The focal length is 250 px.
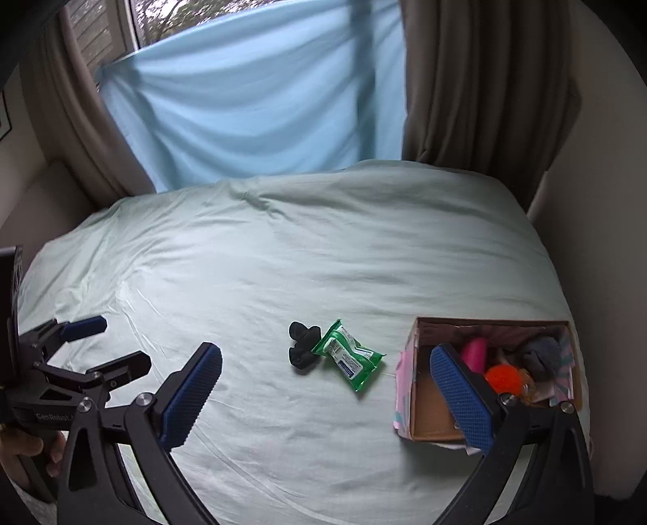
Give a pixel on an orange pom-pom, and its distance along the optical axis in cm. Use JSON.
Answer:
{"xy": [504, 378], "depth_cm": 28.3}

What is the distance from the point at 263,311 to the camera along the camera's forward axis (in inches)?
19.00

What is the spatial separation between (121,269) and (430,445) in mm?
924

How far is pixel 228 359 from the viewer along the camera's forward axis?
1.406 ft

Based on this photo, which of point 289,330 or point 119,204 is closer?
point 289,330

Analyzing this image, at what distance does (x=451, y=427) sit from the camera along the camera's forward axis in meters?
0.306

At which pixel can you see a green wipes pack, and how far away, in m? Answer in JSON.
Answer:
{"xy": [348, 355], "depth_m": 0.375}

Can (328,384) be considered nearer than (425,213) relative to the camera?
Yes

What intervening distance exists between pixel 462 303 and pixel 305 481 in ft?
1.420

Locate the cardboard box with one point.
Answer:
[406,387]

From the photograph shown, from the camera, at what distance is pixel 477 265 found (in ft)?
1.558

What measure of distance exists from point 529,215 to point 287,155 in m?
1.003

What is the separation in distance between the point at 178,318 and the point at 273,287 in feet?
0.770

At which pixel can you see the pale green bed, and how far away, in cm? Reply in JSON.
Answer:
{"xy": [282, 250], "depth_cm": 56.5}

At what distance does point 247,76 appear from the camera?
64.4cm

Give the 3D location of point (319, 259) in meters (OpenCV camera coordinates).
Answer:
(-0.009, -0.037, 0.538)

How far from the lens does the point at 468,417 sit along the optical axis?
0.232ft

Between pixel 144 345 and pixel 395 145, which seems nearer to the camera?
pixel 144 345

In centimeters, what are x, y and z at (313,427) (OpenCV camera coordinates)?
(-1.6, 24.6, 34.8)

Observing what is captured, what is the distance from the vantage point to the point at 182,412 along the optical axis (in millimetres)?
70

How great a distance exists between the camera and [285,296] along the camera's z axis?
0.496 metres
